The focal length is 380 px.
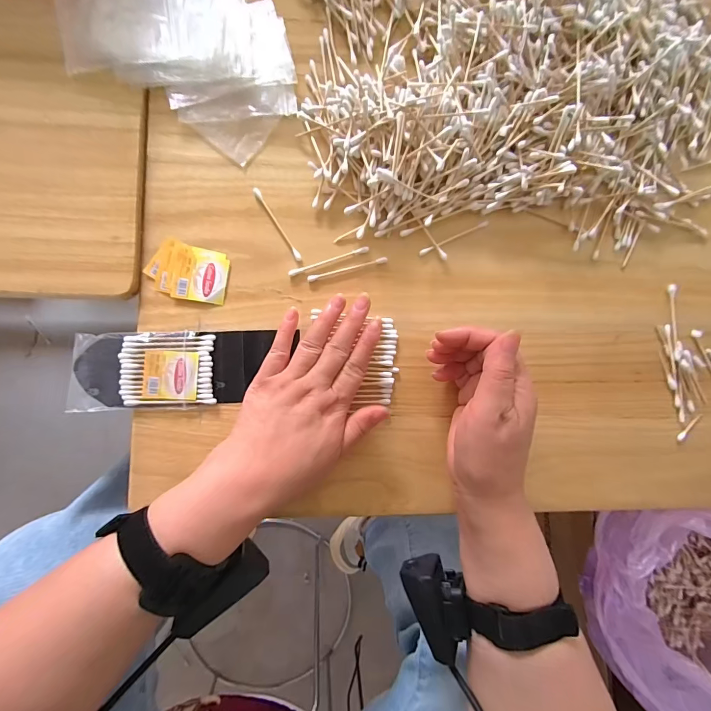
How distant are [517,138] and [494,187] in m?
0.042

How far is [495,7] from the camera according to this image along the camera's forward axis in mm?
323

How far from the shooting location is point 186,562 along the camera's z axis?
235 mm

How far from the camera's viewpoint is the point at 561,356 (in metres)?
0.356

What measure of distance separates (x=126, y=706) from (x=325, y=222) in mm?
423

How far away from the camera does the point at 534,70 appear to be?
32.8 cm

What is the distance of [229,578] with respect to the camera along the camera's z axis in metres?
0.272

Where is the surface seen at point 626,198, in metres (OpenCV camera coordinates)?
(0.256, -0.149, 0.357)

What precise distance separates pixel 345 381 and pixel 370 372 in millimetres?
42

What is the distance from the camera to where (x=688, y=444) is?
1.202ft

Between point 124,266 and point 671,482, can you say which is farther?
point 671,482

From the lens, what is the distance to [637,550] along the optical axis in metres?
0.386

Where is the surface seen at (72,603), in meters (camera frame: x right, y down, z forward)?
(-0.167, 0.146, 0.223)

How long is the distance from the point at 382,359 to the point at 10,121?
35.9cm

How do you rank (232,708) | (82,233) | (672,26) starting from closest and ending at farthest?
1. (82,233)
2. (672,26)
3. (232,708)

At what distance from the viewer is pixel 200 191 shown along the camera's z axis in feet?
1.062

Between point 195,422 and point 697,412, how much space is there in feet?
1.530

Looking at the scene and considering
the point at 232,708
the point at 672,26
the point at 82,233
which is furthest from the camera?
the point at 232,708

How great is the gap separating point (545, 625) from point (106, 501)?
0.383 metres

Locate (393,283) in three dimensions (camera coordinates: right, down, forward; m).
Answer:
(0.033, -0.064, 0.337)

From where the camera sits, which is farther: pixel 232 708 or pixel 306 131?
pixel 232 708

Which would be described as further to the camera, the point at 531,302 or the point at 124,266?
the point at 531,302

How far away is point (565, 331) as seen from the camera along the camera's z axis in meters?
0.355
